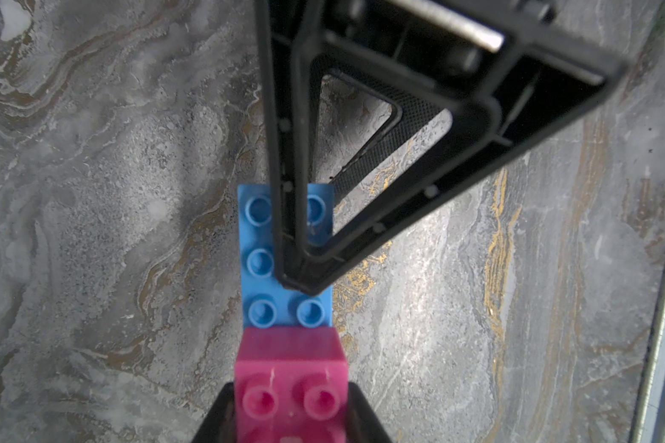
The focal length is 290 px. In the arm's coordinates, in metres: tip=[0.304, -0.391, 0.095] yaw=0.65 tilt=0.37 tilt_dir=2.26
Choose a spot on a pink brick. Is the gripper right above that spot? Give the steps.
Pink brick: pixel (291, 363)
Spot straight below the gripper: (293, 400)
Error right in the image: about -0.001 m
Error up in the image: about 0.021 m
Image right, in the arm's axes = (cos(yaw), sin(yaw)) = (cos(0.65), sin(0.65)) = (0.796, 0.605)
Image up, in the arm's axes = (-sin(yaw), cos(yaw)) = (-0.605, 0.796)
Move = error right * image right + error up * image up = -0.001 * (0.796, 0.605) + 0.021 * (-0.605, 0.796) = (-0.014, 0.016) m
Goal = tip + move = (0.304, -0.391) + (-0.014, 0.016) = (0.290, -0.375) m
Length of the move = sqrt((-0.014)^2 + 0.016^2) = 0.021 m
Lined up (within 0.02 m)? 0.021 >= 0.02, so no
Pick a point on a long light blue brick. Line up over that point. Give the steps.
Long light blue brick: pixel (262, 261)
Spot straight below the gripper: (293, 400)
Error right in the image: about -0.010 m
Error up in the image: about 0.044 m
Image right, in the arm's axes = (cos(yaw), sin(yaw)) = (cos(0.65), sin(0.65)) = (0.796, 0.605)
Image up, in the arm's axes = (-sin(yaw), cos(yaw)) = (-0.605, 0.796)
Move = error right * image right + error up * image up = -0.010 * (0.796, 0.605) + 0.044 * (-0.605, 0.796) = (-0.035, 0.029) m
Goal = tip + move = (0.304, -0.391) + (-0.035, 0.029) = (0.269, -0.362) m
Length of the move = sqrt((-0.035)^2 + 0.029^2) = 0.045 m
Lined up before the move (within 0.02 m)? 0.045 >= 0.02, so no
